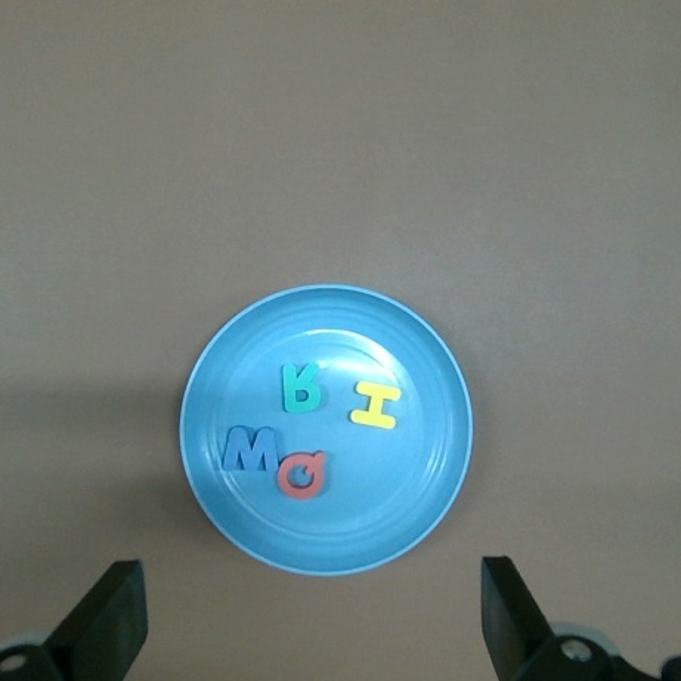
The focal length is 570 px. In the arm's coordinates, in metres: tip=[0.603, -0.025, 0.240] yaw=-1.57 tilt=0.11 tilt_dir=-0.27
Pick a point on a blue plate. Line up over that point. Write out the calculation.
Blue plate: pixel (327, 432)
Going straight down, the gripper lands at: (323, 439)
Error right in the image ≈ 0.003 m
Error up in the image ≈ 0.005 m
Image right, in the arm's axes = (cos(yaw), sin(yaw)) = (cos(-1.57), sin(-1.57)) = (0.001, -1.000)
Image up, in the arm's axes = (-sin(yaw), cos(yaw)) = (1.000, 0.001)
Move = error right × image right + error up × image up = 0.003 × (0.001, -1.000) + 0.005 × (1.000, 0.001) = (0.005, -0.003) m
New position = tip + move = (0.603, -0.025) + (0.005, -0.003) = (0.608, -0.028) m
Length of the move = √(0.005² + (-0.003)²) = 0.006 m
Lined up to begin with (within 0.02 m)? 0.006 < 0.02, so yes
